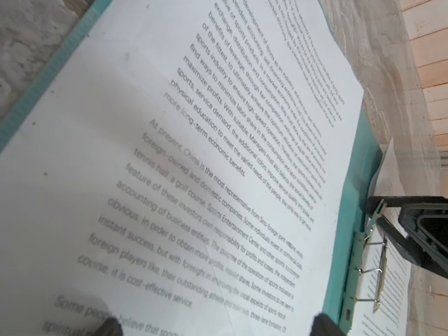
which way to nudge the arm for the files at pixel (170, 173), left or right
Answer in a sentence.
With the gripper as reference, the files at pixel (170, 173) sit to the left.
How far is it, along the gripper's heading, from the fingertips to the files at pixel (170, 173), in cm? Answer in a sentence.
Ignoring sideways offset, the files at pixel (170, 173) are ahead of the fingertips along the tool axis by 4.0 centimeters.
image from the wrist: is it up or down to get on the files at pixel (170, 173)
Answer in a sentence.
For the jaws to point directly at the files at pixel (170, 173), the camera frame direction is up.
